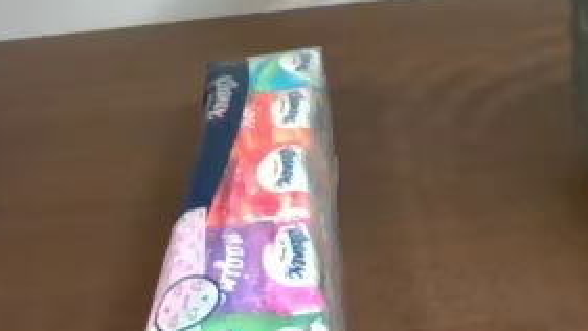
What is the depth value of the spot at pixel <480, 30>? 53.8 cm.
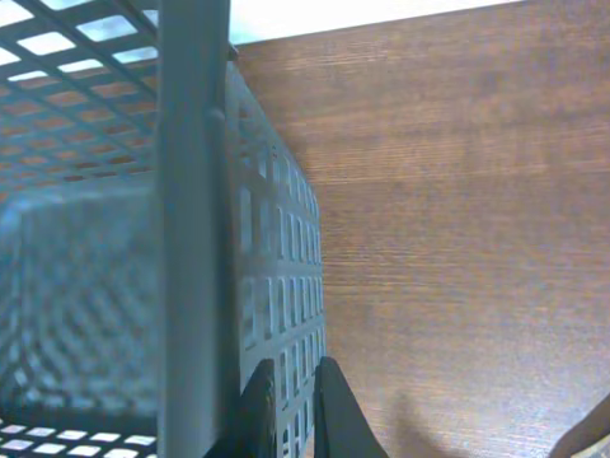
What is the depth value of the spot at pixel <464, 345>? 32.8 cm.
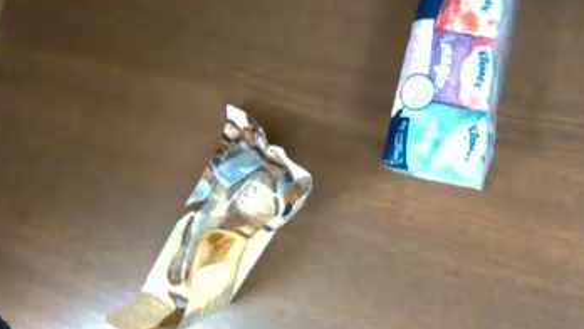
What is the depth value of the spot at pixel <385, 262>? 44.5 cm.
